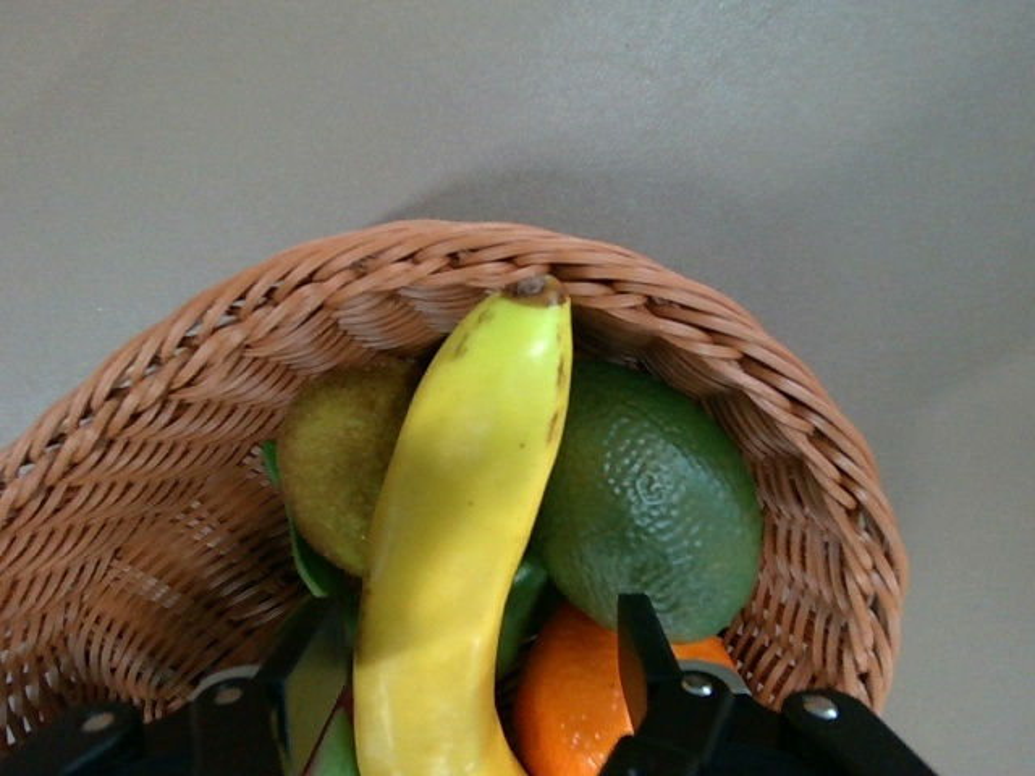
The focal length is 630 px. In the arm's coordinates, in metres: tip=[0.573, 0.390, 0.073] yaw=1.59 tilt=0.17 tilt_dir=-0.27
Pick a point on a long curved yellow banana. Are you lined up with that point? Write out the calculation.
Long curved yellow banana: at (479, 437)
Spot straight below the gripper: (480, 618)
Offset right in the picture ≈ 0.003 m
Offset up in the picture ≈ 0.057 m
Picture right, in the arm's axes = (cos(yaw), sin(yaw)) = (cos(1.59), sin(1.59)) = (-0.019, 1.000)
Picture up, in the arm's axes = (-sin(yaw), cos(yaw)) = (-1.000, -0.019)
Move = offset right · picture right + offset up · picture up = 0.003 · (-0.019, 1.000) + 0.057 · (-1.000, -0.019) = (-0.057, 0.002) m
Target = tip + move = (0.573, 0.390) + (-0.057, 0.002) = (0.516, 0.392) m
Distance to move = √((-0.057)² + 0.002²) = 0.057 m
Lined up (within 0.02 m)? 0.057 ≥ 0.02, so no
